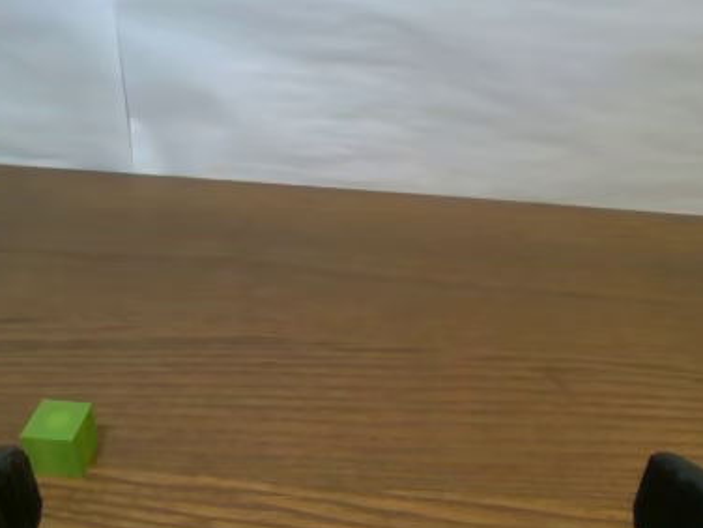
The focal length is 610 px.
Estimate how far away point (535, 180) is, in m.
0.62
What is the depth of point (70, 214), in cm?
55.9
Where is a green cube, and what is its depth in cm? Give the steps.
Position in the image: (60, 429)
Endpoints: (56, 475), (62, 400)
Size in pixels = √((62 − 56)² + (475 − 400)²) = 75 px
True size ≈ 3.8 cm
Depth = focal length × true size / size in pixels = 610 × 3.8 / 75 = 30.9 cm
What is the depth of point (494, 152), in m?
0.61
